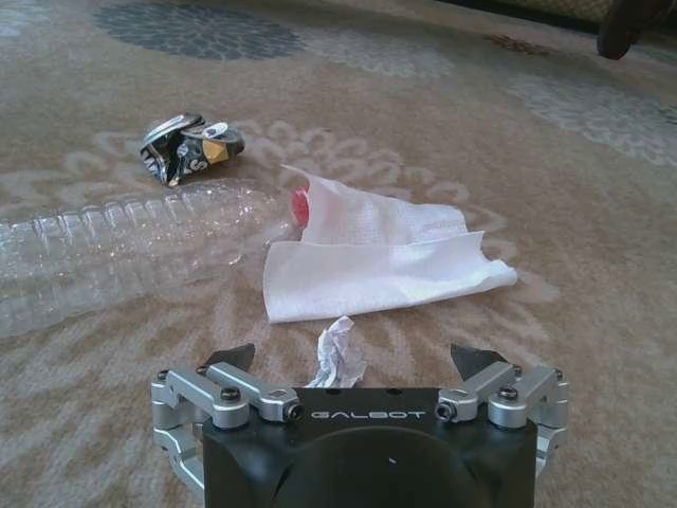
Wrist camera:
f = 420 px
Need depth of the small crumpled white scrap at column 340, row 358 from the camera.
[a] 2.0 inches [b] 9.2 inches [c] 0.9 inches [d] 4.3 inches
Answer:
[b] 9.2 inches
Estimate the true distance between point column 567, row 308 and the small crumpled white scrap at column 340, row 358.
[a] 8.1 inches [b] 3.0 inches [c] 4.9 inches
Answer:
[a] 8.1 inches
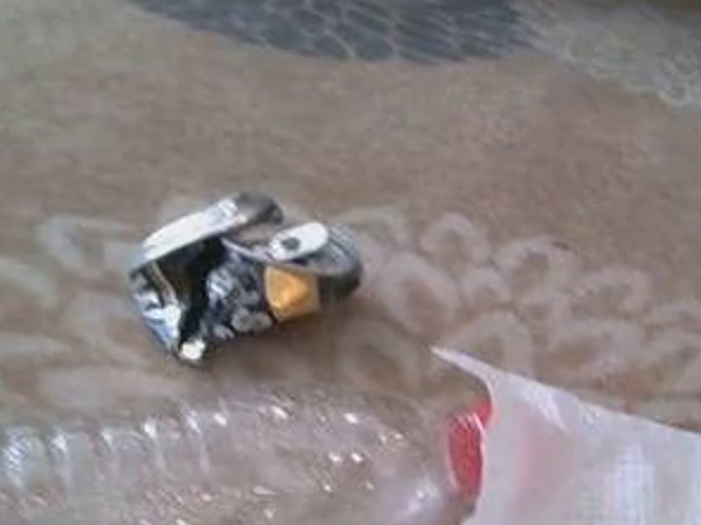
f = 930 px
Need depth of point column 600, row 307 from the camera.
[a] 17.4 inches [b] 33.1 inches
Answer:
[a] 17.4 inches
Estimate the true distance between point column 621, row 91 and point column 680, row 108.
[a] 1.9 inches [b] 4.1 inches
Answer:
[a] 1.9 inches
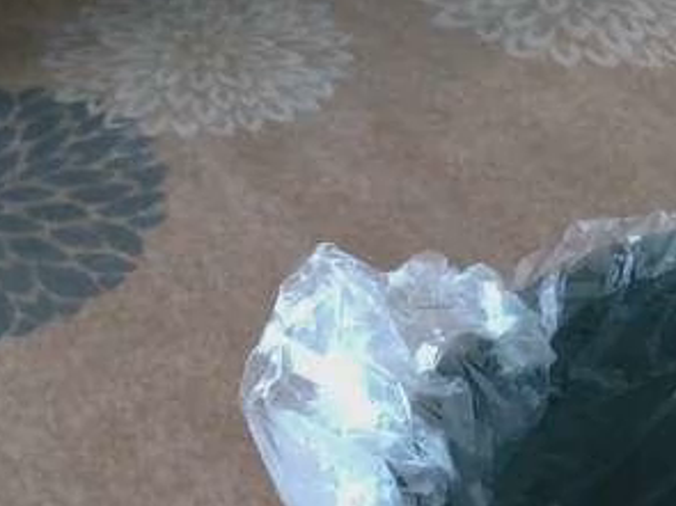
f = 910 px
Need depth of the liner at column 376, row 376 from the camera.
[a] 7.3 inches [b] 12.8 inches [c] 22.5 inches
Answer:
[a] 7.3 inches
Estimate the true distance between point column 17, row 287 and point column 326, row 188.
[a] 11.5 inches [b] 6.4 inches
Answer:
[a] 11.5 inches
